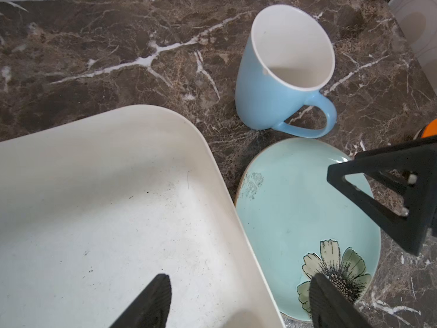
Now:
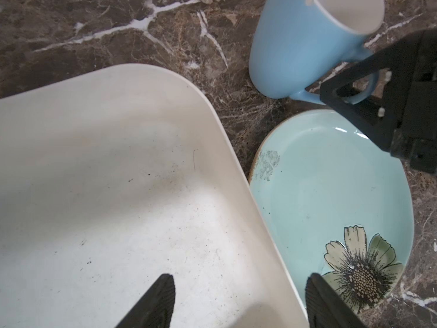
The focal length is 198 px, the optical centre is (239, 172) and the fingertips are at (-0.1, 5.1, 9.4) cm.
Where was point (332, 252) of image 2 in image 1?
[309, 263]
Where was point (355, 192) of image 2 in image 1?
[329, 210]
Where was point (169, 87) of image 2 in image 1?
[169, 123]
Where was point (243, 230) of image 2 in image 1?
[230, 243]
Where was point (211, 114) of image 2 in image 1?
[204, 146]
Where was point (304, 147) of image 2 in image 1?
[285, 170]
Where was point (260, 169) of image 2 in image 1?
[246, 189]
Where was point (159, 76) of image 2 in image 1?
[161, 114]
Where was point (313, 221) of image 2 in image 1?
[292, 235]
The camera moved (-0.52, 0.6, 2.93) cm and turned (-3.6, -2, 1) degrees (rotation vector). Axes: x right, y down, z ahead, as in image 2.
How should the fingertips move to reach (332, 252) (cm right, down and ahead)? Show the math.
In image 1: (309, 263)
Lens distortion: small
Without the rotation = (309, 263) rotated by (3.6, 2, -1) degrees = (316, 248)
Disparity in x = 316 - 332 = -16 px
Pixels from centre = 316 - 239 = 77 px
Depth = (focal length * move right - pixels from centre * move ahead) / disparity = (198 * (-0.52) - 77 * 2.93) / (-16) = (-102.96 - 225.61) / (-16) = -328.57 / (-16) = 20.5 cm
Right of the camera: about 9.7 cm
Down from the camera: about 7.7 cm
From the fingertips = (right, down, depth) - fingertips = (9.7, 7.7, 20.5) - (-0.1, 5.1, 9.4) = (9.8, 2.6, 11.1) cm
If I closed now, would that point be between the fingertips? no
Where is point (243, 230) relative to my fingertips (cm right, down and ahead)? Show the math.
In image 1: (230, 243)
Lens distortion: small
Without the rotation = (230, 243) rotated by (3.6, 2, -1) degrees = (238, 229)
Disparity in x = 238 - 243 = -5 px, too small to triangulate
Estimated depth: about 20.0 cm
Right of the camera: about 0.4 cm
Down from the camera: about 5.4 cm
From the fingertips = (right, down, depth) - fingertips = (0.4, 5.4, 20.0) - (-0.1, 5.1, 9.4) = (0.5, 0.3, 10.6) cm
If I closed now, would that point be between the fingertips? no
